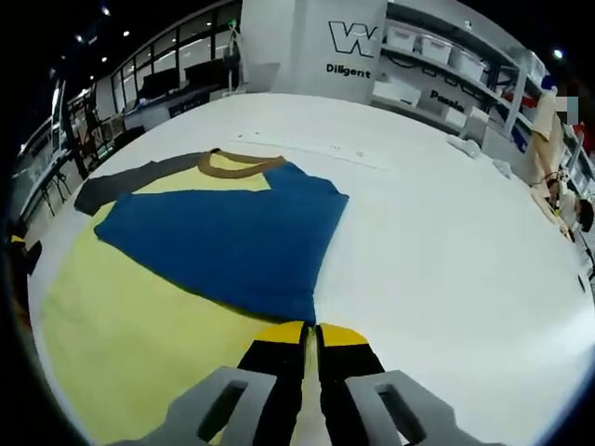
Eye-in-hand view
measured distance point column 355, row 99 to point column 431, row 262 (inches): 96.3
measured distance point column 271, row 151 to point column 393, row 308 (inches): 11.0
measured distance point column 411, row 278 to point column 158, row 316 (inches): 8.6
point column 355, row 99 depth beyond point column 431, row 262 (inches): 69.4
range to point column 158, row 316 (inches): 4.4
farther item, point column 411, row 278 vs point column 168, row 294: point column 411, row 278
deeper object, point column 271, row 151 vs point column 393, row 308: point column 271, row 151
